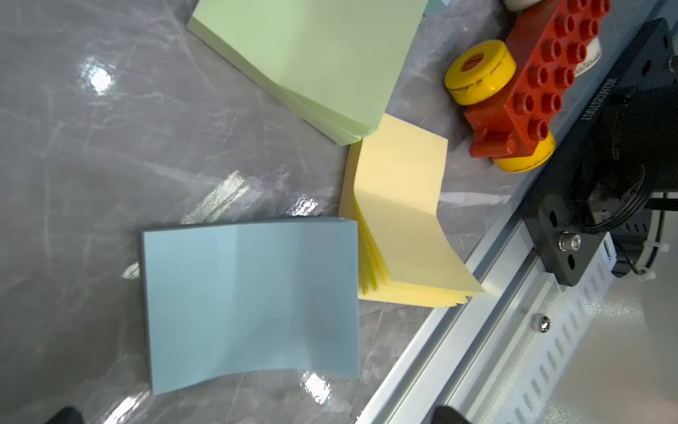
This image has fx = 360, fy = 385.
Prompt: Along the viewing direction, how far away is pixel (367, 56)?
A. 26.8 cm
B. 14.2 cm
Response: B. 14.2 cm

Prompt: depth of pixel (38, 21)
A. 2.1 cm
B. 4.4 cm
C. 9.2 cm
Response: C. 9.2 cm

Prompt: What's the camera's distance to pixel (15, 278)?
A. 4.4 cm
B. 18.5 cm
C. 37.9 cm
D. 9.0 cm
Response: D. 9.0 cm

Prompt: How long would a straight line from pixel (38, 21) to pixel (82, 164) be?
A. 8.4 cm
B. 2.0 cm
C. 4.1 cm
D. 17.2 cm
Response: C. 4.1 cm

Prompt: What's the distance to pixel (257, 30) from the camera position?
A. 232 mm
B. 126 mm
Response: B. 126 mm

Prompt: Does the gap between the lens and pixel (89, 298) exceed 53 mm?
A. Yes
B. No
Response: A. Yes

